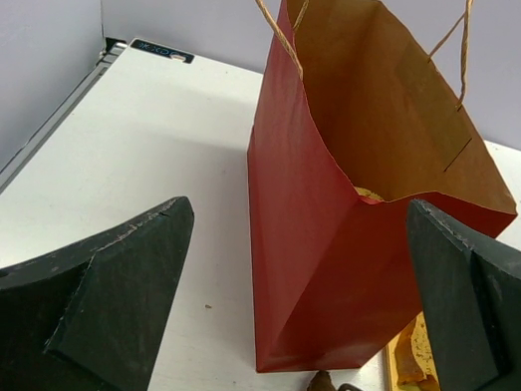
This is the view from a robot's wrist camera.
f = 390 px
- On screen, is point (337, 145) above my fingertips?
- yes
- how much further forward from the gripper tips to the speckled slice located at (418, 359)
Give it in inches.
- approximately 0.7 inches
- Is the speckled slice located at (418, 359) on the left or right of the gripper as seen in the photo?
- right
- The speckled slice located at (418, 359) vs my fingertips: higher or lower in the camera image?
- lower
